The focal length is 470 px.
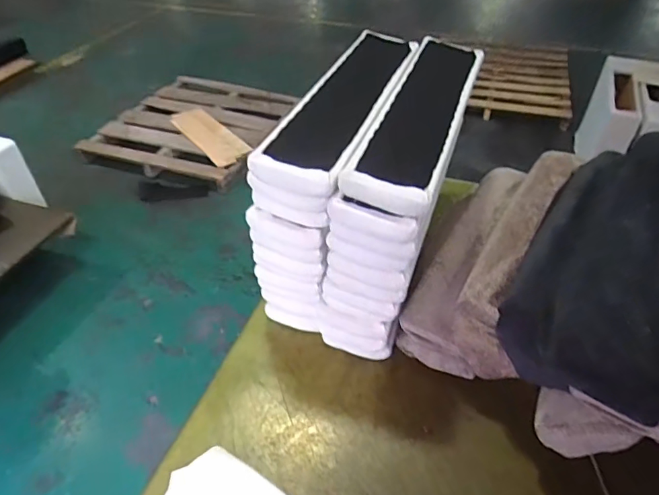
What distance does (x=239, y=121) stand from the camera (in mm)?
2551

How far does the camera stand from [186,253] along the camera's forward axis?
217.0cm

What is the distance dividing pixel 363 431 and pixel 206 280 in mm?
1426

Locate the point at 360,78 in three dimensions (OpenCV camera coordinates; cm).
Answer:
(5.7, -30.8, 85.7)

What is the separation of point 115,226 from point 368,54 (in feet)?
5.89

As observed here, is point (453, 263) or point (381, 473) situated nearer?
point (381, 473)

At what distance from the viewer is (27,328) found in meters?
1.88

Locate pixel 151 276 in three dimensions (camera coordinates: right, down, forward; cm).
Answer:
(-79.1, 12.7, 208.9)

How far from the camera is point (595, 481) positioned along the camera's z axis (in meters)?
0.69

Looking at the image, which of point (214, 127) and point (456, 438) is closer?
point (456, 438)

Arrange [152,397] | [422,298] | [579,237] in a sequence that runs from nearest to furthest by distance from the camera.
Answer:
[579,237]
[422,298]
[152,397]

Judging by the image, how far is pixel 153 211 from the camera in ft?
7.72

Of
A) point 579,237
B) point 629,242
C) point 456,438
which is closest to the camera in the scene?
point 629,242

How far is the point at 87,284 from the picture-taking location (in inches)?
80.76

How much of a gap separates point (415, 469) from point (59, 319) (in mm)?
1738

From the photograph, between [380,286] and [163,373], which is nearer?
[380,286]

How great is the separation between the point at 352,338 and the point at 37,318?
164.7 cm

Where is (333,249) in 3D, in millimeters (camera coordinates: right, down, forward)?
(6, 4, 706)

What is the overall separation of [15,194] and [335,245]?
194.4 centimetres

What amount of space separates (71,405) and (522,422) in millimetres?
1551

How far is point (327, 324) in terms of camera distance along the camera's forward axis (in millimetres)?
839

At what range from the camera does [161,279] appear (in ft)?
6.83

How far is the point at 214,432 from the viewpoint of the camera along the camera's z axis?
76.8cm
